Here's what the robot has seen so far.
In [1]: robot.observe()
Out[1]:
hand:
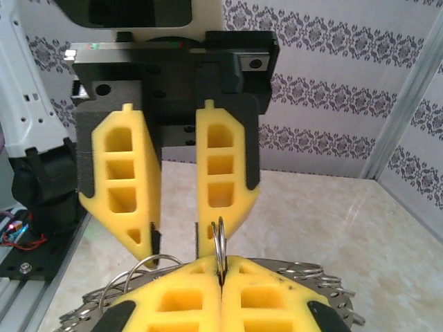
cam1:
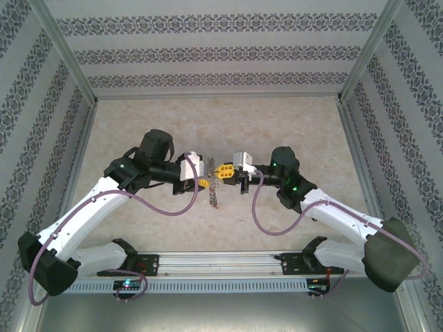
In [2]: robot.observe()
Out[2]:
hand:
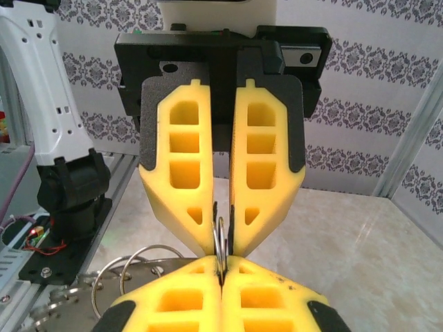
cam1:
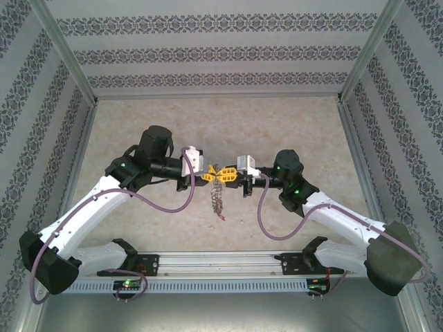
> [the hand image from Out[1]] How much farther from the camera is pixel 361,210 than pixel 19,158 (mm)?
294
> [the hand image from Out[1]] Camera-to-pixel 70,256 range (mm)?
397
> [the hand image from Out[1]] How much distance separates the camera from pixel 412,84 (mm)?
701
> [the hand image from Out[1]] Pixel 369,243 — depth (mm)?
532
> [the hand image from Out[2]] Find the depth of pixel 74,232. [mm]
417
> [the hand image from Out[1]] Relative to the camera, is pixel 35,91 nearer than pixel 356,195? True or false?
True
